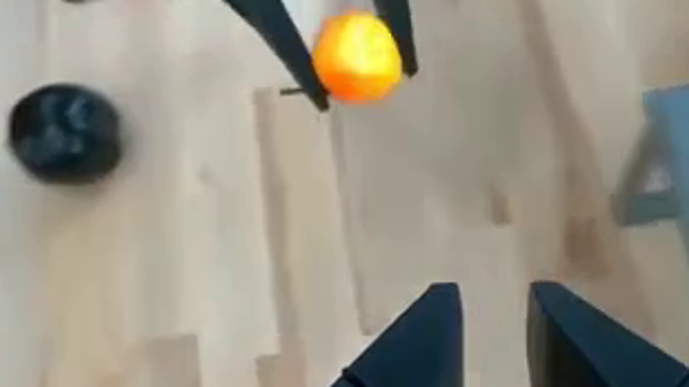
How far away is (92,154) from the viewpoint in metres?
0.41

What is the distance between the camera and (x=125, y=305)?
415mm

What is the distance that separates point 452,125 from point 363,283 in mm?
100

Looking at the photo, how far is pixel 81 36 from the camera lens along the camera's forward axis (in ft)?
1.58

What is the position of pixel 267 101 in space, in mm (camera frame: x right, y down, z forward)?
(-43, -54, 435)

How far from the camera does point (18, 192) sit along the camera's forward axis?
0.45 m

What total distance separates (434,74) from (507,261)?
11.7 cm

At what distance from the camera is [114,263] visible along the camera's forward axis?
425 mm

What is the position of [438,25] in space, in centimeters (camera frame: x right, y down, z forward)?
(5.7, -9.9, 42.5)

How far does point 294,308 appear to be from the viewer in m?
0.39

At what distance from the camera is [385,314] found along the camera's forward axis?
0.38 m

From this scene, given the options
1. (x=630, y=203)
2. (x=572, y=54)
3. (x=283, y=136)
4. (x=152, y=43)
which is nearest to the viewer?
(x=630, y=203)

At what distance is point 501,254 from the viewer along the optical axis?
1.227 ft

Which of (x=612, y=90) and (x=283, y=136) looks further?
(x=283, y=136)

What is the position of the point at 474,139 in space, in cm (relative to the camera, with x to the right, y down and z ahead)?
(7.3, -3.0, 39.8)

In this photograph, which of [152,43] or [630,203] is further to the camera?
[152,43]

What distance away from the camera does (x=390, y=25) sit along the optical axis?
248mm

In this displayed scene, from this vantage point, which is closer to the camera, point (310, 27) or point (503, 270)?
point (503, 270)

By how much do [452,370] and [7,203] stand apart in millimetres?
428

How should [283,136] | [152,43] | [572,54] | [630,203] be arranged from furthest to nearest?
1. [152,43]
2. [283,136]
3. [572,54]
4. [630,203]

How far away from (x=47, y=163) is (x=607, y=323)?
1.246ft

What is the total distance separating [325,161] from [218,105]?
7.6 cm

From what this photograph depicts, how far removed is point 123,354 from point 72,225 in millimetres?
84
